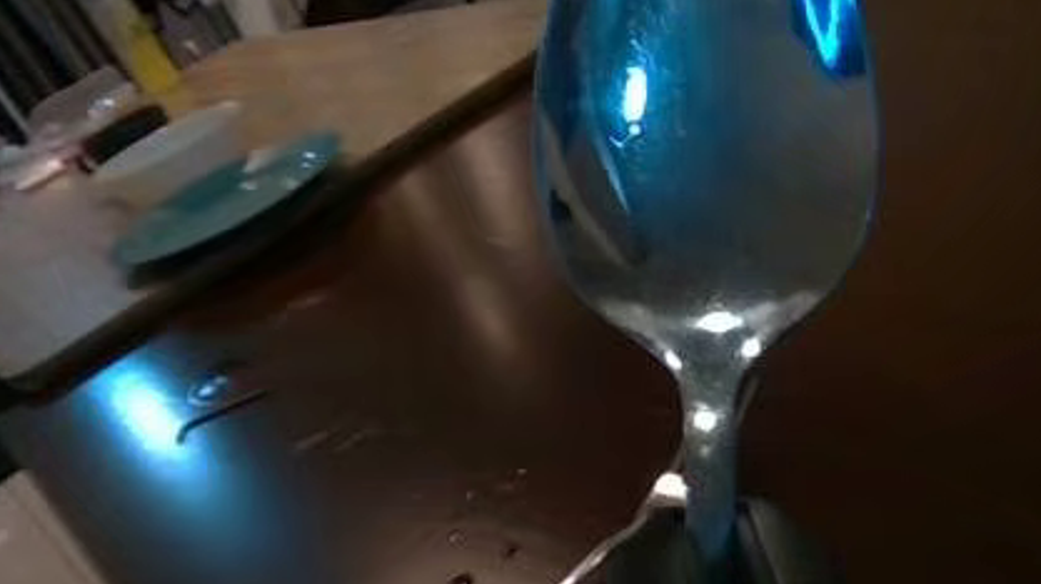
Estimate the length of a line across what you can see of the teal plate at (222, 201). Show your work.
Actual size ≈ 21.2 cm
Opposite edges: (113, 257), (338, 144)
Size in the image = √((338 - 113)² + (257 - 144)²) = 252 px
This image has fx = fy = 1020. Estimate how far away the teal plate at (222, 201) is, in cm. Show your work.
Depth = focal length · actual size / size in the image = 1020 · 21.2 / 252 = 85.8 cm
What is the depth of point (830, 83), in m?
0.12
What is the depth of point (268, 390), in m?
0.57
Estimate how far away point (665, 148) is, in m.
0.12
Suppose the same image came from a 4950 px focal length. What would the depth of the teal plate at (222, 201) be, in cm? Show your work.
Depth = focal length · actual size / size in the image = 4950 · 21.2 / 252 = 416.4 cm
